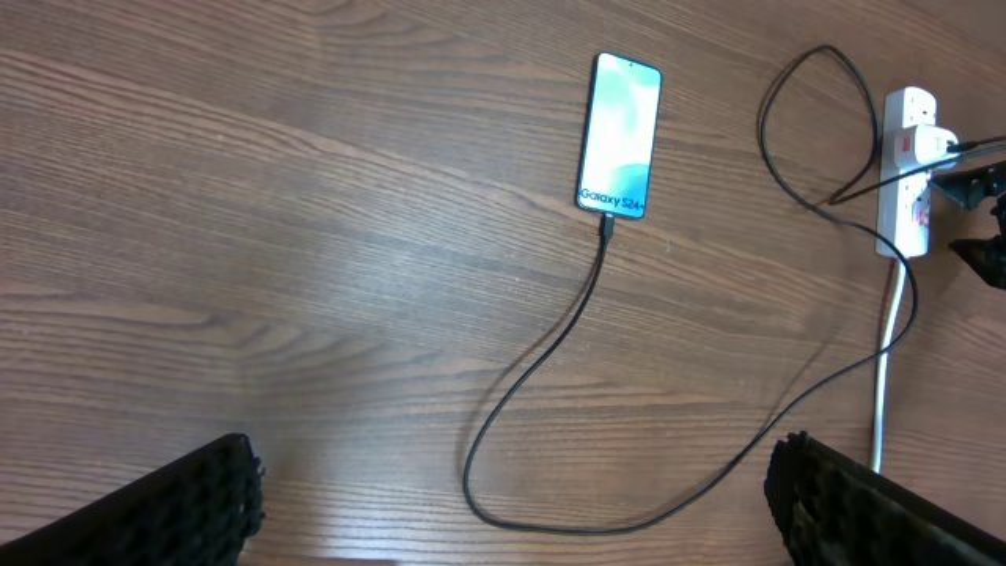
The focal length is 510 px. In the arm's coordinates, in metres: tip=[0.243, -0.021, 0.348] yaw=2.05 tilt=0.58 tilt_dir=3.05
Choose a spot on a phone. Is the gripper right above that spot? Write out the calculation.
Phone: at (613, 187)
Going straight down, the gripper lands at: (359, 331)
Gap right in the picture ~ 0.236 m
Gap up in the picture ~ 0.139 m
Picture right, in the arm's axes = (cos(yaw), sin(yaw)) = (cos(2.05), sin(2.05)) = (-0.461, 0.887)
Picture up, in the arm's axes = (-sin(yaw), cos(yaw)) = (-0.887, -0.461)
Move = gap right * picture right + gap up * picture up = 0.236 * (-0.461, 0.887) + 0.139 * (-0.887, -0.461) = (-0.232, 0.145) m
New position = tip + move = (0.243, -0.021) + (-0.232, 0.145) = (0.011, 0.124) m
Length of the move = sqrt((-0.232)**2 + 0.145**2) = 0.274 m
Lined up (within 0.02 m)? 0.274 >= 0.02, so no
